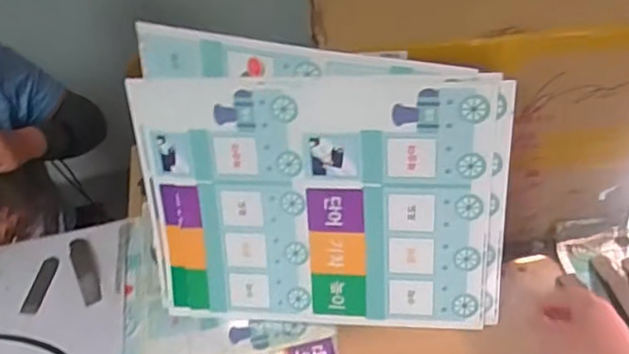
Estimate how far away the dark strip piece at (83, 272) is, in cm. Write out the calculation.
Endpoints: (77, 238), (97, 302)
Physical size ≈ 12.2 cm
Size in pixels = sqrt((97 - 77)^2 + (302 - 238)^2) = 67 px
Focal length ≈ 570 px
Depth = focal length * physical size / size in pixels = 570 * 12.2 / 67 = 103.8 cm
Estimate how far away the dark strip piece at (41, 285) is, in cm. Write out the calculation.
Endpoints: (54, 257), (27, 314)
Physical size ≈ 11.4 cm
Size in pixels = sqrt((54 - 27)^2 + (314 - 257)^2) = 63 px
Depth = focal length * physical size / size in pixels = 570 * 11.4 / 63 = 103.1 cm
